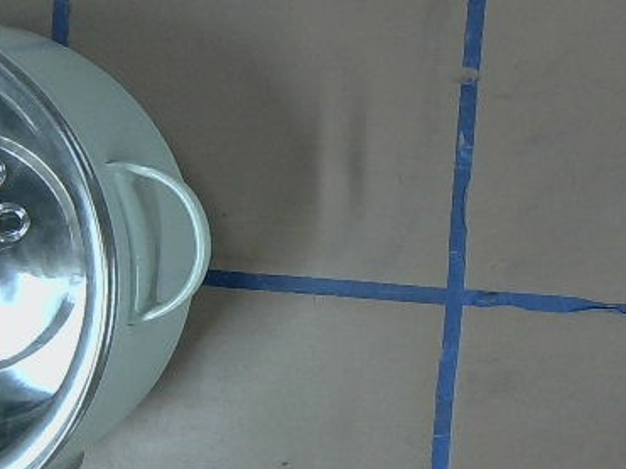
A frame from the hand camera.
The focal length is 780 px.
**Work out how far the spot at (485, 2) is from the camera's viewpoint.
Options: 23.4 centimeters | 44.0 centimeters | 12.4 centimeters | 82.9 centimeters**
44.0 centimeters

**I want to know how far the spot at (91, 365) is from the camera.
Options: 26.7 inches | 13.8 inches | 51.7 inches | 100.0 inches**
13.8 inches

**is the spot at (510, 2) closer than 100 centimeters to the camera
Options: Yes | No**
Yes

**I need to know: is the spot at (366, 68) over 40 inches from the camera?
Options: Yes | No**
No

